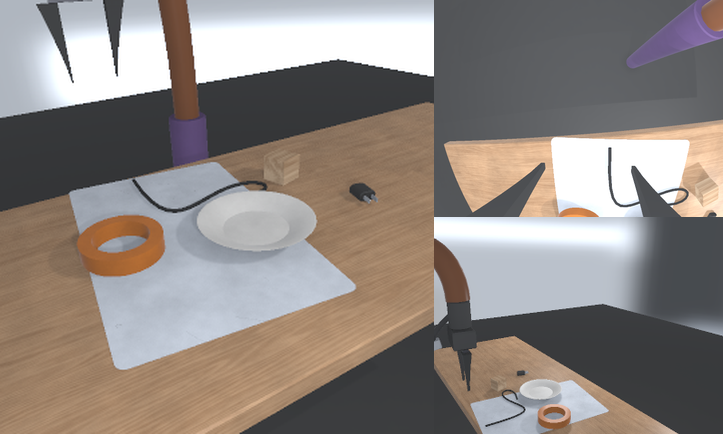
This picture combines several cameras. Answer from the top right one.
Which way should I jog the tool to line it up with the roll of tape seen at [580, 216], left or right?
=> Left
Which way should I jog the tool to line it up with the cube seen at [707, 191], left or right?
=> Right
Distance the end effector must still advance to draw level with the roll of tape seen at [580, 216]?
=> 15.1 centimetres
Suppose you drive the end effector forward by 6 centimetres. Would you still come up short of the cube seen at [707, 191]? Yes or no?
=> Yes
